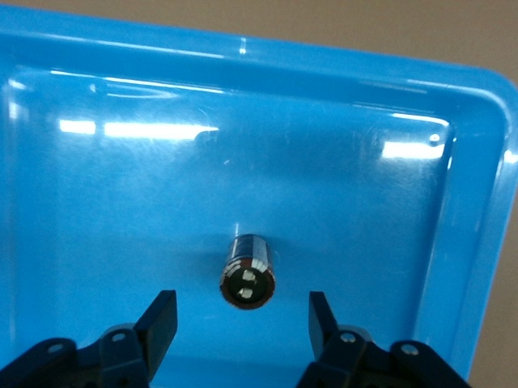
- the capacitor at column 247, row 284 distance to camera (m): 0.17
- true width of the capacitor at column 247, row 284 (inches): 1
